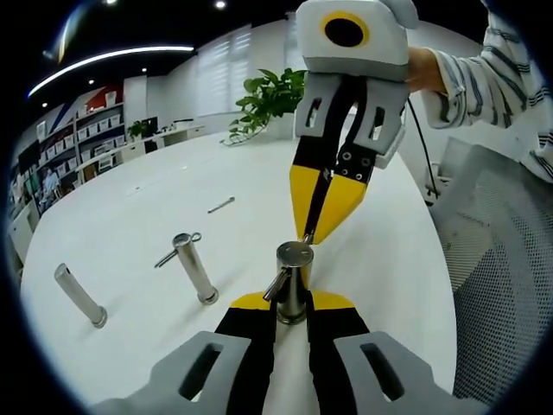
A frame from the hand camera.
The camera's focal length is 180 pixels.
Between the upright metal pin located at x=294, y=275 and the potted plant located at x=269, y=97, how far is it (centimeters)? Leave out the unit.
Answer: 78
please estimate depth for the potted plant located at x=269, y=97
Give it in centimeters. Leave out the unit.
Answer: 67
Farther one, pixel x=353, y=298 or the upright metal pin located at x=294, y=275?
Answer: pixel x=353, y=298
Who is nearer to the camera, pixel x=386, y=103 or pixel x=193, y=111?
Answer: pixel x=386, y=103
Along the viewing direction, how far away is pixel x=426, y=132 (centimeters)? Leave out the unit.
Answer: 165
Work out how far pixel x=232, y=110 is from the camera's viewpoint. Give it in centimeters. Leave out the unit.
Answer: 283
